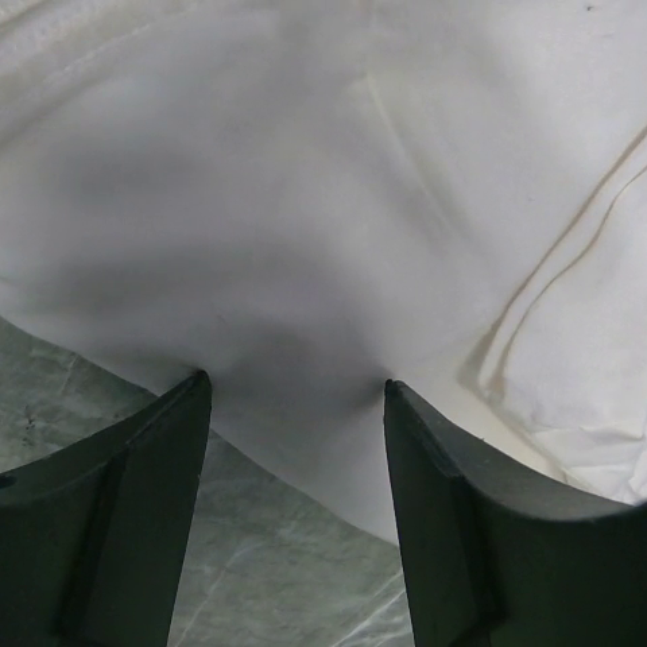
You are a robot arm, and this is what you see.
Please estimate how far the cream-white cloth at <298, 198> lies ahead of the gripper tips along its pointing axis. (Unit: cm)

3.0 cm.

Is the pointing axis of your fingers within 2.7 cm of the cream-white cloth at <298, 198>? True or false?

False.

